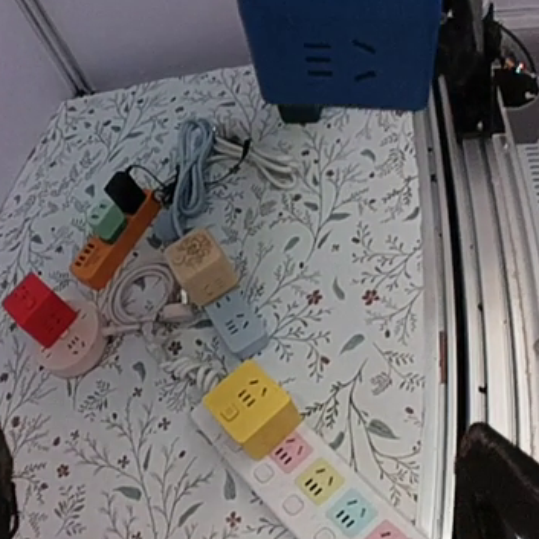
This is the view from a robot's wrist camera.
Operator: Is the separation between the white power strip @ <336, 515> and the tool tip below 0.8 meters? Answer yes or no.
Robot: yes
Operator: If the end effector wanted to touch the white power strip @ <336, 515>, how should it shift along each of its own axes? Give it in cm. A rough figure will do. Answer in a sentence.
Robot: Measured from the fingertips in the tool frame, the white power strip @ <336, 515> lies 9 centimeters right, 32 centimeters down and 17 centimeters forward.
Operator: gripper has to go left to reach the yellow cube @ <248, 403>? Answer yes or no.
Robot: no
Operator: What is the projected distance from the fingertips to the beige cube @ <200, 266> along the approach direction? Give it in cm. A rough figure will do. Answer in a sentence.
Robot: Ignoring sideways offset, the beige cube @ <200, 266> is ahead of the fingertips along the approach axis by 39 centimeters.
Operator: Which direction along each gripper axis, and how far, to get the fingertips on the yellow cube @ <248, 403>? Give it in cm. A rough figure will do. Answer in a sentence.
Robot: Measured from the fingertips in the end effector's frame, the yellow cube @ <248, 403> lies 1 centimeter right, 25 centimeters down and 24 centimeters forward.
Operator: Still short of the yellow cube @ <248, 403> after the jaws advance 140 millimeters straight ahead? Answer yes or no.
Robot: yes
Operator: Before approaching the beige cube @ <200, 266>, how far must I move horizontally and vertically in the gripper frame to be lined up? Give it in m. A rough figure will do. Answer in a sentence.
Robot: Aligning the claw with the beige cube @ <200, 266> in the gripper's own frame takes 0.03 meters left and 0.21 meters down.
